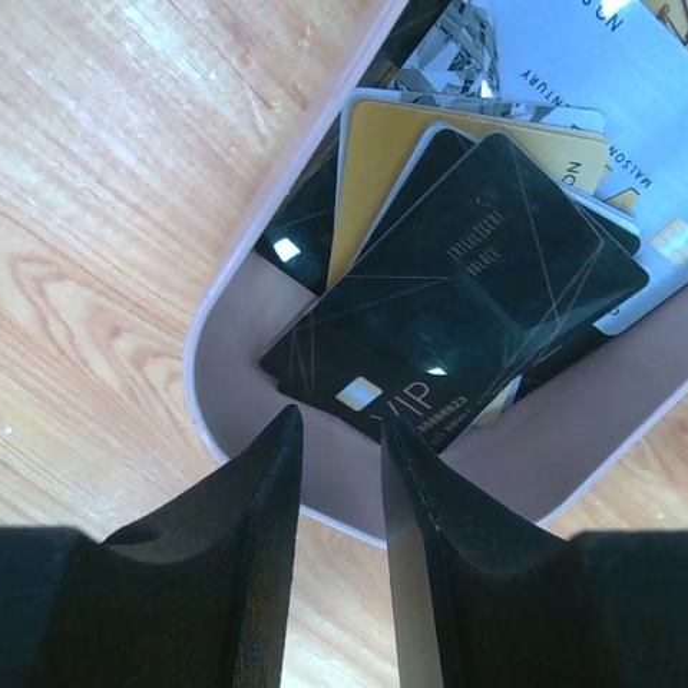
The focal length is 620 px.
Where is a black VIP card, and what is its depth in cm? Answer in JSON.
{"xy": [490, 273], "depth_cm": 13.5}
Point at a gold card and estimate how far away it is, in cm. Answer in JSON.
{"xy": [571, 151], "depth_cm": 12.7}
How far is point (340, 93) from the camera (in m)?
0.109
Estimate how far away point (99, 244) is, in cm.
16.1
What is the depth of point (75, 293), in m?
0.167
